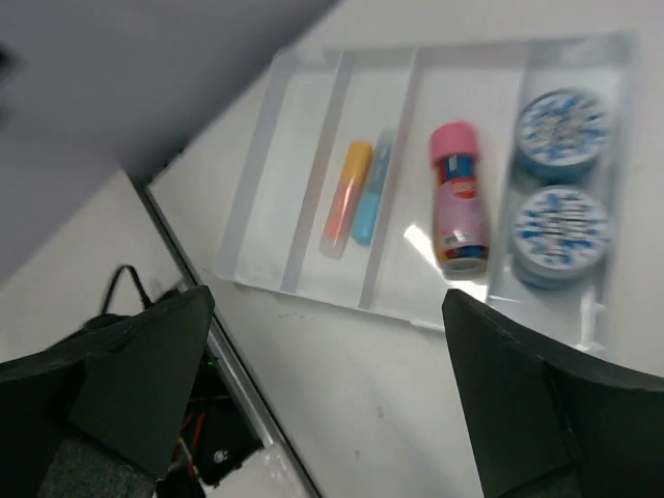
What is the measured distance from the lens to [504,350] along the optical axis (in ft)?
0.309

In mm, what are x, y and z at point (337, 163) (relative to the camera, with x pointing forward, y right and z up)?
(434, -4, 88)

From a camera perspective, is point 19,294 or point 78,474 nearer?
point 78,474

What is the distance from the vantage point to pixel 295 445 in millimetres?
374

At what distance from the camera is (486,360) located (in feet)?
0.348

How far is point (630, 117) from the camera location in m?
0.346

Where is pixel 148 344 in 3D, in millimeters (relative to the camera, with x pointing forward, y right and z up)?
(103, -49, -25)

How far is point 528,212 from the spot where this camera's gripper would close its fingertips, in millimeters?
200

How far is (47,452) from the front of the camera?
68 millimetres

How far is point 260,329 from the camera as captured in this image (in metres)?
0.418

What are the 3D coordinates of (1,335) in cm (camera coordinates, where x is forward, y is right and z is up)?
(54.2, -45.8, -12.1)

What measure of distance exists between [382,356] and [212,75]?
395mm

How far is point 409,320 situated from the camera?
0.360 meters

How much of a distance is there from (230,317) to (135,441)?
0.345m

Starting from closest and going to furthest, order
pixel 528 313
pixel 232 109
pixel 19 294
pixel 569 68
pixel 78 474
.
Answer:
pixel 78 474, pixel 528 313, pixel 569 68, pixel 232 109, pixel 19 294

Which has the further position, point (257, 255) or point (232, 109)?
point (232, 109)

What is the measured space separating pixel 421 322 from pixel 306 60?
327 millimetres

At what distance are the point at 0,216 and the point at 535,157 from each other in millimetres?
585

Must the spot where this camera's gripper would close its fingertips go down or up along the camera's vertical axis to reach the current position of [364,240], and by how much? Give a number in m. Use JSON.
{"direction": "up", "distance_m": 0.025}

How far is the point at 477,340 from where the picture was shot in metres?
0.113

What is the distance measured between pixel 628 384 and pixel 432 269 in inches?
12.11

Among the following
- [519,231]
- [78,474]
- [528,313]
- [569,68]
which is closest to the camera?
[78,474]

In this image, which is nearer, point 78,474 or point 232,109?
point 78,474

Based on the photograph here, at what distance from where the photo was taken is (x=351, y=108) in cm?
44.5

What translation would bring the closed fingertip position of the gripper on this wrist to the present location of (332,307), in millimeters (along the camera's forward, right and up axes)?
(247, -3, -41)

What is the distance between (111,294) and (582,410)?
1.713 ft

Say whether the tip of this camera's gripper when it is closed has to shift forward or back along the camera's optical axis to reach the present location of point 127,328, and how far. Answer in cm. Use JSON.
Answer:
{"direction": "back", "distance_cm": 4.8}
